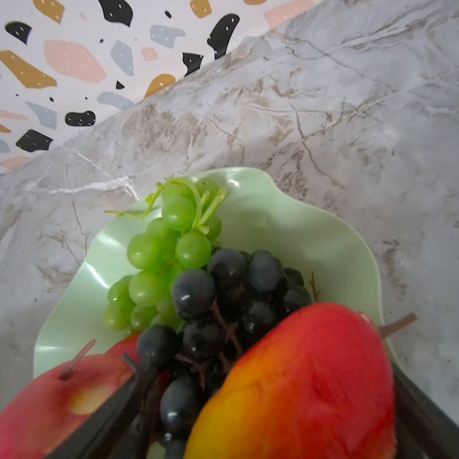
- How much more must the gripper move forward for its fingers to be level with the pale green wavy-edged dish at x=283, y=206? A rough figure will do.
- roughly 0.07 metres
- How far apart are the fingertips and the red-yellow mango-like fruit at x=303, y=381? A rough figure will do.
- roughly 0.03 metres
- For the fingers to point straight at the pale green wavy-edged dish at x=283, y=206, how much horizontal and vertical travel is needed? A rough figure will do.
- right 0.01 metres and up 0.04 metres
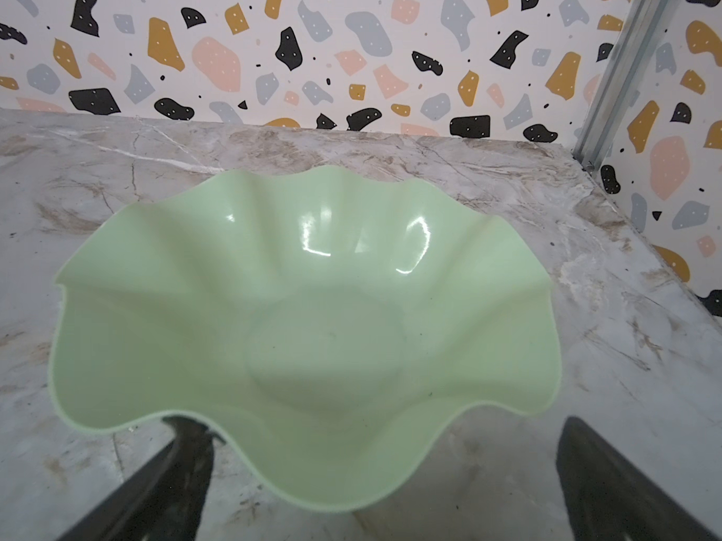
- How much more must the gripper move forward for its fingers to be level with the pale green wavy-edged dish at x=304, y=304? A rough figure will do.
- roughly 0.13 metres
